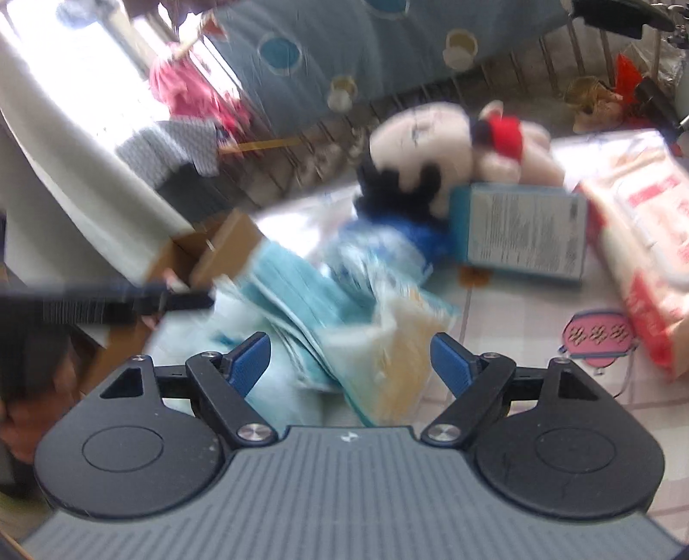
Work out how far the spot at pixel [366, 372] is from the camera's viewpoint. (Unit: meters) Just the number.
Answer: 0.226
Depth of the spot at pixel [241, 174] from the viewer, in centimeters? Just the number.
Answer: 180.9
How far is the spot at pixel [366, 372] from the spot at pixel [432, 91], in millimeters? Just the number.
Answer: 1411
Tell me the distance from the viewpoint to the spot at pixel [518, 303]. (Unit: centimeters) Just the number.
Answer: 25.3
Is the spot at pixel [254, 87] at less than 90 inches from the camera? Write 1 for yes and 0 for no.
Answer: 1
